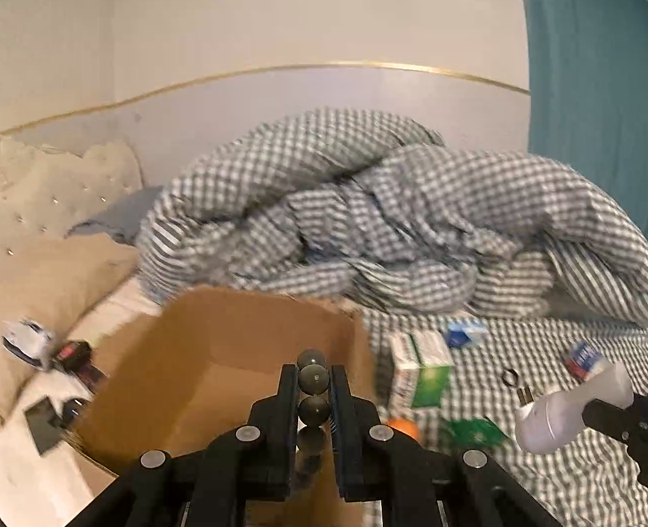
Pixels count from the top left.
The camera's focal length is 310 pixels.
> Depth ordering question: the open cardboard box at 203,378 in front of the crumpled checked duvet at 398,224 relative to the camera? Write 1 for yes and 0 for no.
1
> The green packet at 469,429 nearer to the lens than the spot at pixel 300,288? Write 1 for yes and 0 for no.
1
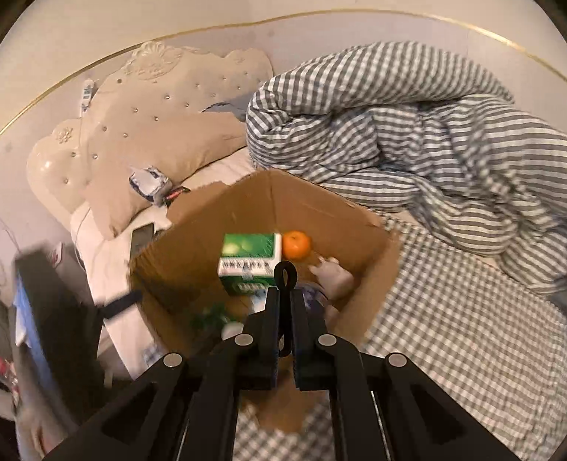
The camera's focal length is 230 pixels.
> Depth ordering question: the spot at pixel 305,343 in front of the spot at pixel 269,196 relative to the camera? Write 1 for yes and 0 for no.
1
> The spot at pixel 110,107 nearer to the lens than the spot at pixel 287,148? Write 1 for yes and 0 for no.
0
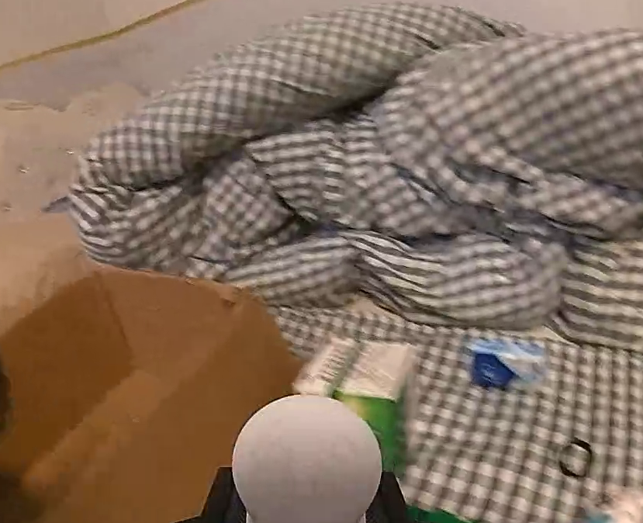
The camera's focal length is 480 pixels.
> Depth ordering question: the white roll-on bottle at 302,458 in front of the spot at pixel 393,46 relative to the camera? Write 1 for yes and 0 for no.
1
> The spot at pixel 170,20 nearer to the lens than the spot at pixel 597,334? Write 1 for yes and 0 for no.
0
